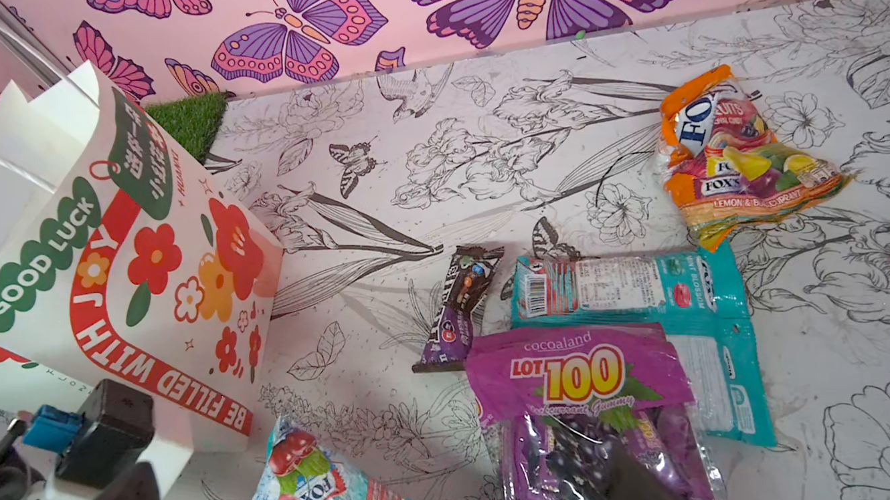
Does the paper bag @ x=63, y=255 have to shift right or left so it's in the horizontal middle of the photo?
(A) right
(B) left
A
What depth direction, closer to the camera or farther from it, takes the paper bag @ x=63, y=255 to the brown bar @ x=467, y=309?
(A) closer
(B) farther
B
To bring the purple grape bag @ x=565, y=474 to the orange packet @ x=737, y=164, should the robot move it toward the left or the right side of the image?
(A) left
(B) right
B
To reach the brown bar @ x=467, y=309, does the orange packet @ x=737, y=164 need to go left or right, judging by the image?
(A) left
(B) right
A
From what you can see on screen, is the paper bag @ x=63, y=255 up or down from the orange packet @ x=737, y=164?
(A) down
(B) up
A
